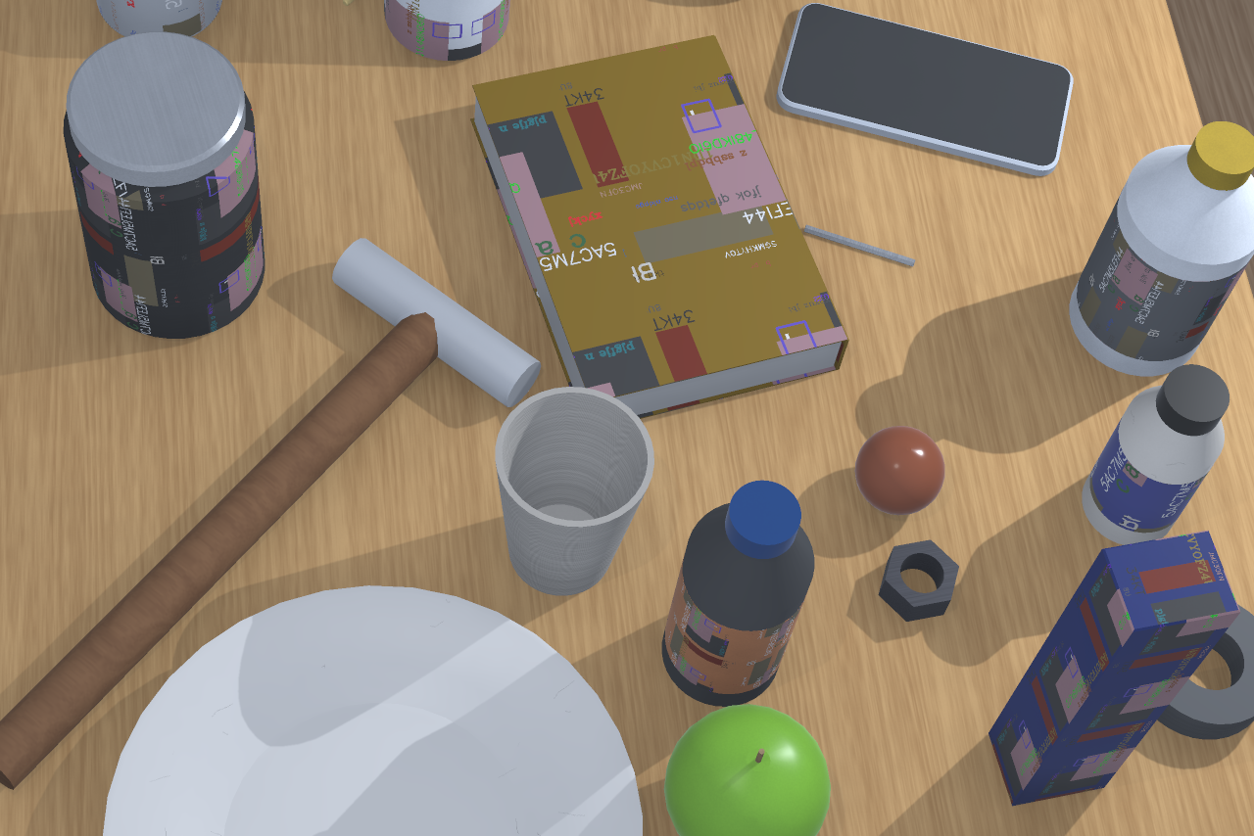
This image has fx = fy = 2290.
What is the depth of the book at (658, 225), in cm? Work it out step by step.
Physical size ≈ 13.7 cm
Endpoints: (528, 274), (779, 181)
Apparent size = sqrt((779 - 528)^2 + (274 - 181)^2) = 268 px
Depth = focal length * physical size / apparent size = 2290 * 13.7 / 268 = 117.1 cm
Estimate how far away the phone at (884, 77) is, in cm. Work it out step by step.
Physical size ≈ 15.2 cm
Endpoints: (787, 53), (1064, 124)
Apparent size = sqrt((1064 - 787)^2 + (124 - 53)^2) = 286 px
Depth = focal length * physical size / apparent size = 2290 * 15.2 / 286 = 121.7 cm
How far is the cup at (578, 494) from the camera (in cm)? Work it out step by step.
Physical size ≈ 6.6 cm
Endpoints: (494, 454), (630, 520)
Apparent size = sqrt((630 - 494)^2 + (520 - 454)^2) = 151 px
Depth = focal length * physical size / apparent size = 2290 * 6.6 / 151 = 100.1 cm
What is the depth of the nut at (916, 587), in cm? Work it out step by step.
Physical size ≈ 4.0 cm
Endpoints: (908, 620), (928, 541)
Apparent size = sqrt((928 - 908)^2 + (620 - 541)^2) = 81 px
Depth = focal length * physical size / apparent size = 2290 * 4.0 / 81 = 113.1 cm
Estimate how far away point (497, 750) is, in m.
1.024
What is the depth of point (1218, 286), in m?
1.093
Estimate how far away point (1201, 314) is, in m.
1.115
